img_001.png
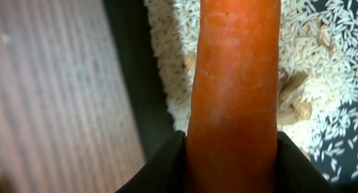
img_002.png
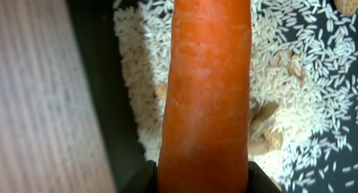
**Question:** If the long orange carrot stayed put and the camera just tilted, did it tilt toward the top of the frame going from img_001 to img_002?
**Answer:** yes

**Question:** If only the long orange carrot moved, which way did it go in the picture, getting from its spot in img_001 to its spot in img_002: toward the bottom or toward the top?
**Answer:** toward the bottom

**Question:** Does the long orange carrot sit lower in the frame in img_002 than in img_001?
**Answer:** yes

